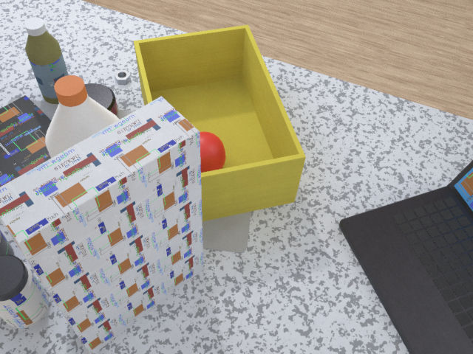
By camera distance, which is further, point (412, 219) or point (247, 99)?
point (247, 99)

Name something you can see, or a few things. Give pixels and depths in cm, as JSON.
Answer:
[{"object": "box", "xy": [113, 220], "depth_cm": 48.8}, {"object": "nut", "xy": [123, 75], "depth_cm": 96.7}]

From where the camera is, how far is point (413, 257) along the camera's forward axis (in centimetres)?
76.0

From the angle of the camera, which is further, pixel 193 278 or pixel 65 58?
pixel 65 58

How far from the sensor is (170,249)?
24.39 inches

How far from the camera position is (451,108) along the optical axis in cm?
205.8

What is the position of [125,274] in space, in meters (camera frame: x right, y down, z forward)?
(-0.127, 0.112, 0.580)

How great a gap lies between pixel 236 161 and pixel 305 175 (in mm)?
119

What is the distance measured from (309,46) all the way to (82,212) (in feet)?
6.394

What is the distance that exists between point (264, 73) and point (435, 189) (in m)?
0.339

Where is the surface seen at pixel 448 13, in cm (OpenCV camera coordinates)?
(101.2, -78.0, 242.0)

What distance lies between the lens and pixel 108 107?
0.876 metres

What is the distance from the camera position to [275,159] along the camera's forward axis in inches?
28.23

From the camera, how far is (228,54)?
0.922 metres

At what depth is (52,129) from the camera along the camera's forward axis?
555 millimetres

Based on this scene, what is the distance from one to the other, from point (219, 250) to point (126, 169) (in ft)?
1.101

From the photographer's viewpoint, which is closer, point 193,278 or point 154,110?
point 154,110

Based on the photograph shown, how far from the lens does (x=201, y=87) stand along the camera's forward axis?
0.957 metres
